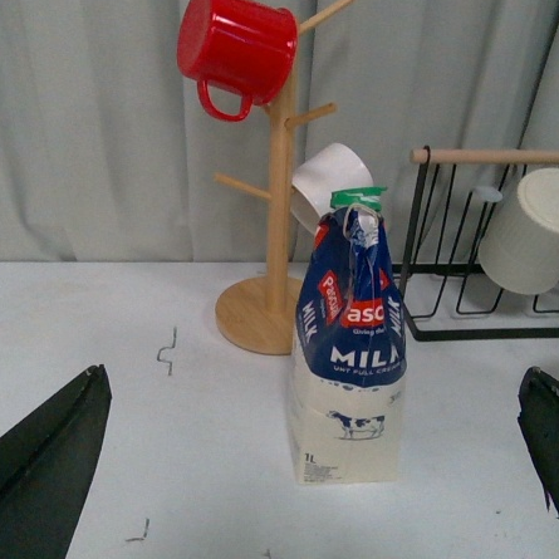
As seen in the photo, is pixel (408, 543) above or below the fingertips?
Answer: below
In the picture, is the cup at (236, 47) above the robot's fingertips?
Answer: yes
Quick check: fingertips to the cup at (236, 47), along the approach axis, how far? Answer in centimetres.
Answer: 31.0 cm
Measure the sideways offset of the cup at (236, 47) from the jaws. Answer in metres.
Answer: 0.025 m to the left
